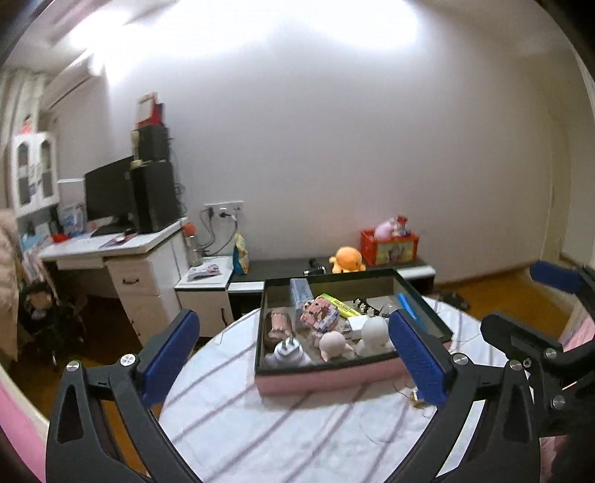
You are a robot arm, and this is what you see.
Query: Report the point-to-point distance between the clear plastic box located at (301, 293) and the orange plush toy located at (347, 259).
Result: 0.83 meters
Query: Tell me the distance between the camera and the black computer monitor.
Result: 1.11 meters
